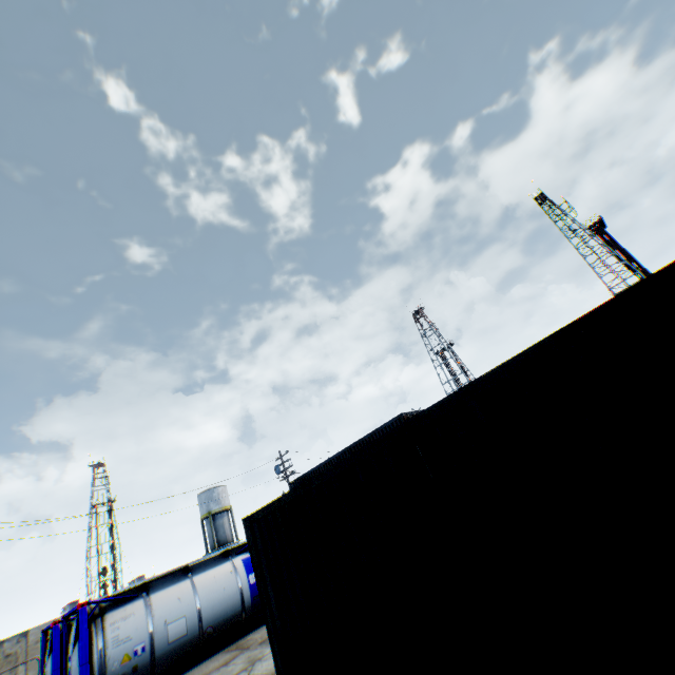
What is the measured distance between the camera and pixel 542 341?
11.5 ft

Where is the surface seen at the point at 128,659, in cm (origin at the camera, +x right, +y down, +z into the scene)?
(-630, 969, 1015)

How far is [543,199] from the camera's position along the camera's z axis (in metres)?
57.3

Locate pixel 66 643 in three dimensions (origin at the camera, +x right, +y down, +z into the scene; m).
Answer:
(-9.11, 10.31, 11.36)

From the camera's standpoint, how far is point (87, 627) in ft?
32.7

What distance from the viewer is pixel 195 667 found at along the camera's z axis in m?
11.0

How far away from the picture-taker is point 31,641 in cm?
1962

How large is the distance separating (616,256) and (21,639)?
75385mm

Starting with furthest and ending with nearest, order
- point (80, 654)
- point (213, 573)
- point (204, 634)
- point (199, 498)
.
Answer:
point (199, 498)
point (213, 573)
point (204, 634)
point (80, 654)

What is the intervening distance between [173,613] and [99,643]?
2.07 metres

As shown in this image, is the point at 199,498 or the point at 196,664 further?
the point at 199,498

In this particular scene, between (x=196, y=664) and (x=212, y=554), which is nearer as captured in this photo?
(x=196, y=664)

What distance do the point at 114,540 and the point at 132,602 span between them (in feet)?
282

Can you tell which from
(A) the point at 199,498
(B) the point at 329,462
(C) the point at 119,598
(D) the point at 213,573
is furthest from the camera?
(A) the point at 199,498

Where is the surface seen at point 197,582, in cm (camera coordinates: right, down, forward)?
(-512, 898, 1236)

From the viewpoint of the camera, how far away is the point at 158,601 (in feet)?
37.3

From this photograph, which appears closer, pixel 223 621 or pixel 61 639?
pixel 223 621

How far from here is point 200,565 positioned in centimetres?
1301

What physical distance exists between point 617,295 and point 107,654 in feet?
49.5

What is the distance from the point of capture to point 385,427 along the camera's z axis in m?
20.2

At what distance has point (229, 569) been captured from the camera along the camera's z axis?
13.2 meters

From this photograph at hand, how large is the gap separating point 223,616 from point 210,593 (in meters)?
0.91

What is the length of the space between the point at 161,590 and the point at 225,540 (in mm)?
39404
